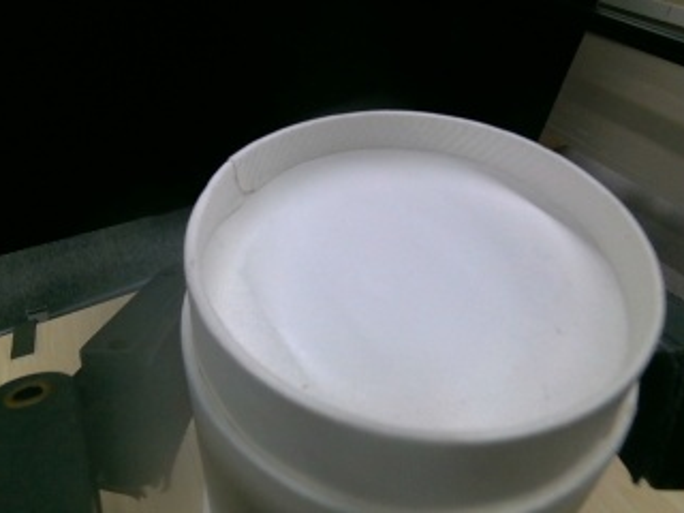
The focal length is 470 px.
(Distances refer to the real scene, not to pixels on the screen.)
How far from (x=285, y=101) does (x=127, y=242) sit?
0.864 m

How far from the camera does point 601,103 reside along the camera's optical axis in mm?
1421

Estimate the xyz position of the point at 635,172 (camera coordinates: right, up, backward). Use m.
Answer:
(0.886, 0.255, -1.396)

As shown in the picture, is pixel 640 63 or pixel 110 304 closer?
pixel 110 304

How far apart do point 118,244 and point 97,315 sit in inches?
47.83

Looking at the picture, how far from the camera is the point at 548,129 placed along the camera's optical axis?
5.303ft

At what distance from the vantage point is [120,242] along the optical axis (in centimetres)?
159.4

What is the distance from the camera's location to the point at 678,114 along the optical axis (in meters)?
1.245

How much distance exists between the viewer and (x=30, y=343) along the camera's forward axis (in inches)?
18.07

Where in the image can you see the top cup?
(422, 311)

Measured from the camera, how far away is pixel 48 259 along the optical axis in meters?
1.531

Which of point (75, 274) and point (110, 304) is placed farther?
point (75, 274)

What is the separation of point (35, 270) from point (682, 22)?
1951 millimetres

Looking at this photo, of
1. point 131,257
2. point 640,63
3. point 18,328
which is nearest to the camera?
point 18,328

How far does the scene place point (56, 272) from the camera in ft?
4.898

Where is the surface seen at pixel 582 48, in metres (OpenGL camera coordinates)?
(0.736, 0.638, -1.415)

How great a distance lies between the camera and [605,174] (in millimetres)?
1480

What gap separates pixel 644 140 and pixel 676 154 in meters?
0.097
